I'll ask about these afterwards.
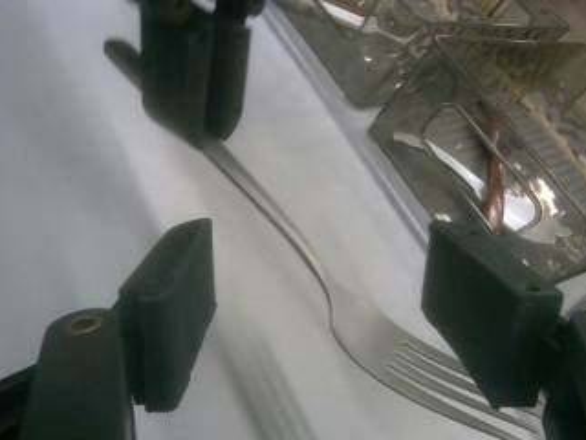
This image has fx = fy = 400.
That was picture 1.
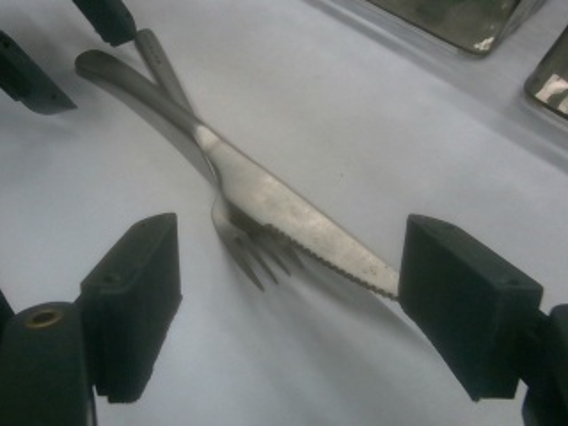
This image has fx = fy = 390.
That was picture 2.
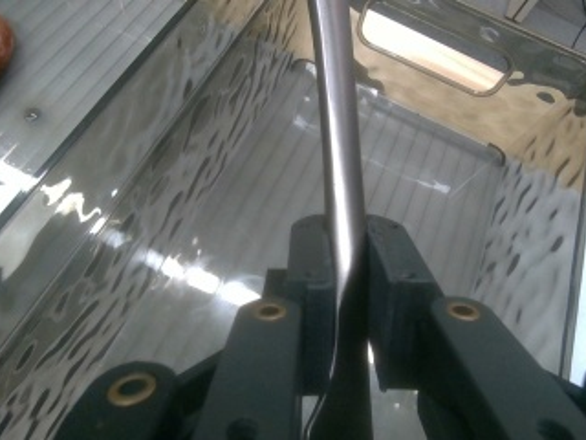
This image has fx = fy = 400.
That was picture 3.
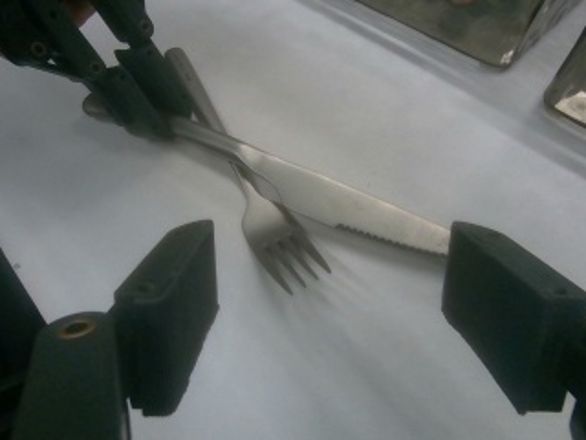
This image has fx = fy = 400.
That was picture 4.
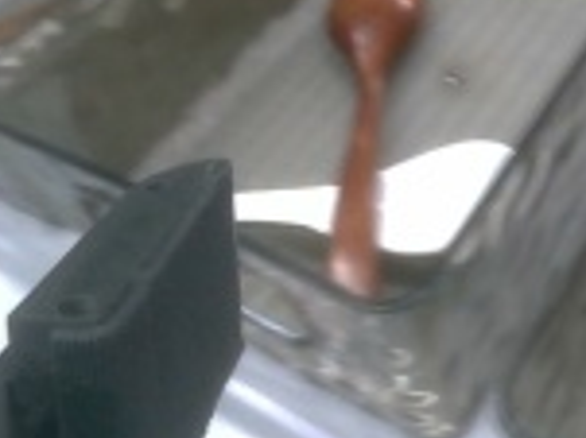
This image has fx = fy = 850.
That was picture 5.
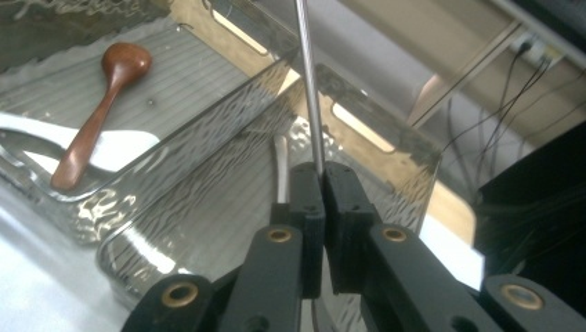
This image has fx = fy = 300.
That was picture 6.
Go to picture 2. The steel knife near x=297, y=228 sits 153 millimeters from the camera.
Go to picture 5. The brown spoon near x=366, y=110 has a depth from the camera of 298 millimeters.
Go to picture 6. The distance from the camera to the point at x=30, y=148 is 222 millimeters.
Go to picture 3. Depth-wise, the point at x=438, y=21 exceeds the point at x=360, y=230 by 108 millimeters.
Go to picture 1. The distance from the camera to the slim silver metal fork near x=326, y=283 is 205 millimeters.
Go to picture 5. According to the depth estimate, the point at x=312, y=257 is 285 millimeters from the camera.
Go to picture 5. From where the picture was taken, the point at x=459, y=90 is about 314 millimeters away.
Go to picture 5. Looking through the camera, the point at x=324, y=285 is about 192 millimeters away.
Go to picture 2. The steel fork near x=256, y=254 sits 163 millimeters from the camera.
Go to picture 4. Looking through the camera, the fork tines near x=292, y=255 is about 173 millimeters away.
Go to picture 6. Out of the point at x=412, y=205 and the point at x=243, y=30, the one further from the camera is the point at x=243, y=30.
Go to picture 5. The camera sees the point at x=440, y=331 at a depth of 193 millimeters.
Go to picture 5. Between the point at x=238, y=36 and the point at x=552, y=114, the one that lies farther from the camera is the point at x=238, y=36.
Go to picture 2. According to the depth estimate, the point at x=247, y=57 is 223 millimeters from the camera.
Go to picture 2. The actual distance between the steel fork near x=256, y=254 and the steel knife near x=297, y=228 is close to 23 millimeters.
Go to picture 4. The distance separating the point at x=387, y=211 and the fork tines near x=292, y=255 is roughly 47 millimeters.
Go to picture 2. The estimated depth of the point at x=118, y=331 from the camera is 63 millimeters.
